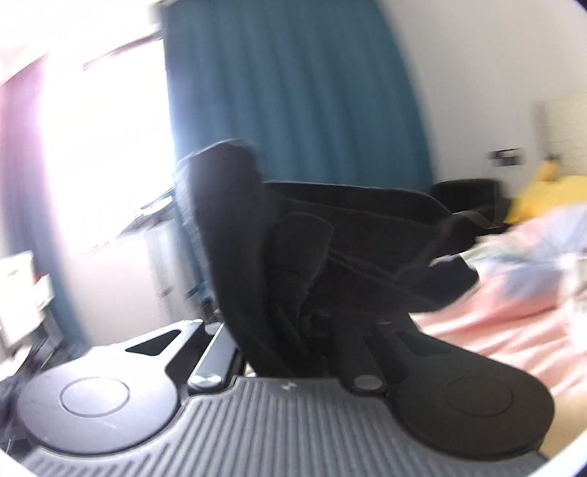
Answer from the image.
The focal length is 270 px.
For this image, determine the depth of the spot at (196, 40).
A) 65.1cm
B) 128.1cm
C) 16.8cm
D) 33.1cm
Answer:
B
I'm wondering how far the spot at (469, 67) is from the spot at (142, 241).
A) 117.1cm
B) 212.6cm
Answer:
B
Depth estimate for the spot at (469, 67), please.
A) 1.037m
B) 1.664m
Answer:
A
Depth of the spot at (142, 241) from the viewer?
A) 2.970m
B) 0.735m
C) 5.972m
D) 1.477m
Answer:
D
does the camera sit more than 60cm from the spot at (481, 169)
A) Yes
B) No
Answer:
A
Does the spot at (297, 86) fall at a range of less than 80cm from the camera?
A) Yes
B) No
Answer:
B
